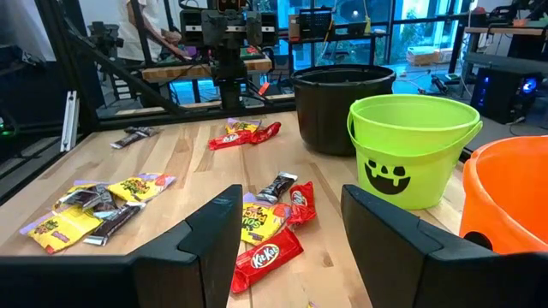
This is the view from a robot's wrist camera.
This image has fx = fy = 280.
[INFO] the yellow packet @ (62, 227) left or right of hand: left
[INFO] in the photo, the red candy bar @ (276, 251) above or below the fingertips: below
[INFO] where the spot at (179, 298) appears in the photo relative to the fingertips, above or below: below
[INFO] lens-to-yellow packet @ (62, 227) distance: 0.349 metres
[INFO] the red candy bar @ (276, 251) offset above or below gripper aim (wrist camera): down: 0.142 metres
